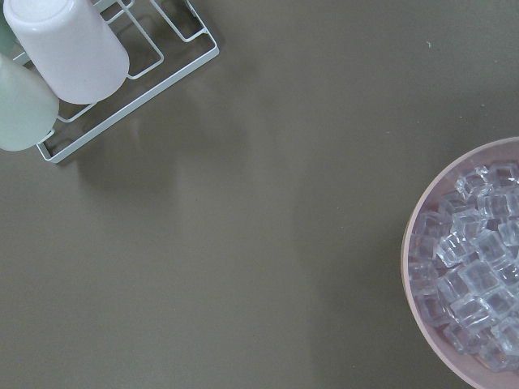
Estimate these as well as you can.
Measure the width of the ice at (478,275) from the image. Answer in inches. About 0.9 in across.
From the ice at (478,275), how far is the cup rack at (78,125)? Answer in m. Best guess: 0.430 m.
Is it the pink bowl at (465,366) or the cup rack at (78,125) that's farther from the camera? Farther: the cup rack
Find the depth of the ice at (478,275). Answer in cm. Roughly 31.1 cm from the viewpoint.
